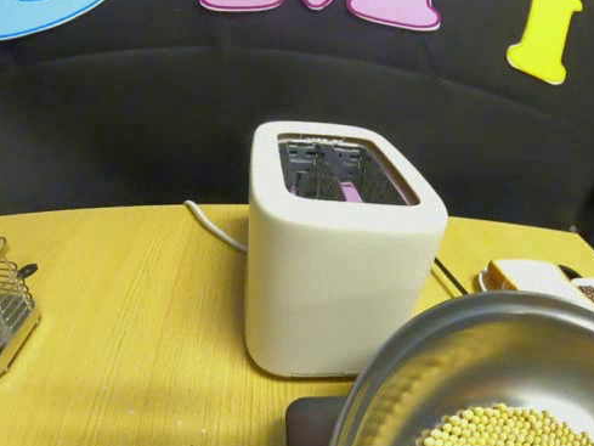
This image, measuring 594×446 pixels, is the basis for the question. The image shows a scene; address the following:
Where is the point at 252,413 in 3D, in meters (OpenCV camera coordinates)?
(-0.036, 0.164, 0.268)

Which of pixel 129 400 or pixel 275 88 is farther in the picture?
pixel 275 88

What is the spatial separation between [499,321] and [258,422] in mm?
195

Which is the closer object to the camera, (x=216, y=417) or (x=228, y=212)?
(x=216, y=417)

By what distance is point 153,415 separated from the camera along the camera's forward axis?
0.256 meters

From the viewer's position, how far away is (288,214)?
22.1 cm

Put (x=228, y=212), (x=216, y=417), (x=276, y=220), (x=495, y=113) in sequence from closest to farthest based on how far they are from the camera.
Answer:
(x=276, y=220)
(x=216, y=417)
(x=228, y=212)
(x=495, y=113)

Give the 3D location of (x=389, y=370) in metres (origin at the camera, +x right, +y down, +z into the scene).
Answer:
(0.042, 0.073, 0.161)

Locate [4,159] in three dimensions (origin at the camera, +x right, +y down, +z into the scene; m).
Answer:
(-0.498, -0.166, 0.539)

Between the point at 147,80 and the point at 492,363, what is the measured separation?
0.605 m

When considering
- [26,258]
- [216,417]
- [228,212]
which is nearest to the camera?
[216,417]

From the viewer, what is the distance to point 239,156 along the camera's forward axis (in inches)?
25.73

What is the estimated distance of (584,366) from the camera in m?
0.206

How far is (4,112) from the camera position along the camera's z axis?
494 millimetres

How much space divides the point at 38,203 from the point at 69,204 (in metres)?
0.064

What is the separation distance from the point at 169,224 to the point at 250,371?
288 mm

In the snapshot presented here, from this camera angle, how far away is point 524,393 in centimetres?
21.5

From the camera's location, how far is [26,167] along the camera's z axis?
0.564m

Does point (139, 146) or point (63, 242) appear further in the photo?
point (139, 146)

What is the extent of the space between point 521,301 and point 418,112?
514 millimetres

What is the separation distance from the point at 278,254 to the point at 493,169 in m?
0.645

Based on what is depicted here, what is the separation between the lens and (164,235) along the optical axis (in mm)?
491

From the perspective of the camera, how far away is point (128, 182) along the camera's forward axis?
2.096 ft
